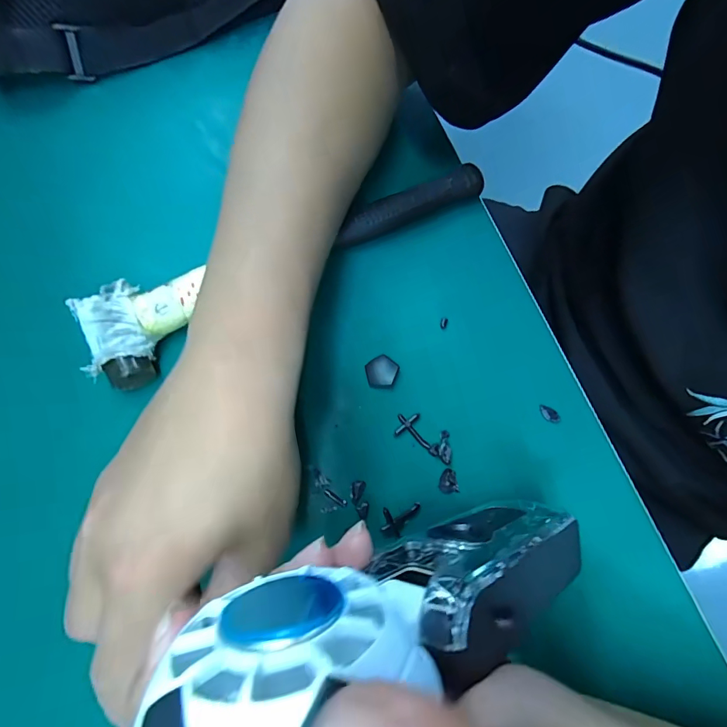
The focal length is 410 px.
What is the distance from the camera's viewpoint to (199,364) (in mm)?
169

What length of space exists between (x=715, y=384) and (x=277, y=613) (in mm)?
255

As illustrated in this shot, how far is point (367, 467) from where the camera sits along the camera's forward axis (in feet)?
0.73

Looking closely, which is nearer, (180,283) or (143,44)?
(180,283)

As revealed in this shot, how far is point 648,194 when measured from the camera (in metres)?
0.23

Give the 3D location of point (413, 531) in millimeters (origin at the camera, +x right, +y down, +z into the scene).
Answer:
(26, 87, 211)

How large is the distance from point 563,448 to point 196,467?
0.19 meters

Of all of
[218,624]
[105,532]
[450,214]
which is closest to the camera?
[218,624]

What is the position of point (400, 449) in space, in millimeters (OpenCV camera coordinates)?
(21, 48, 226)

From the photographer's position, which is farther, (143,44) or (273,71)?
(143,44)

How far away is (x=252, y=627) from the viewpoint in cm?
8.7

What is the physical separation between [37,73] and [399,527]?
380mm

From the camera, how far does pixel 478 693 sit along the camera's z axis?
103 mm

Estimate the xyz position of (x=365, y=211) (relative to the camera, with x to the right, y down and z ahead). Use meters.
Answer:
(0.001, -0.094, 0.252)

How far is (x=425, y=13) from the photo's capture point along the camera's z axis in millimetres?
199

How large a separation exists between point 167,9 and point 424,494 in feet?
1.27

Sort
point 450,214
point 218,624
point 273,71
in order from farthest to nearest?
point 450,214 > point 273,71 > point 218,624

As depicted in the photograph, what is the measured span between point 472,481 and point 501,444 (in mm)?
27

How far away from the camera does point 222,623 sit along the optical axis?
0.09m

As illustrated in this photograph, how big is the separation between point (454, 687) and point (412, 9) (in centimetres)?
27.6

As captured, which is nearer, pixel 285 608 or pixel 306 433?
pixel 285 608

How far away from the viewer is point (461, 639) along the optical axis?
108 millimetres

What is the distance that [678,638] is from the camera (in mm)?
188
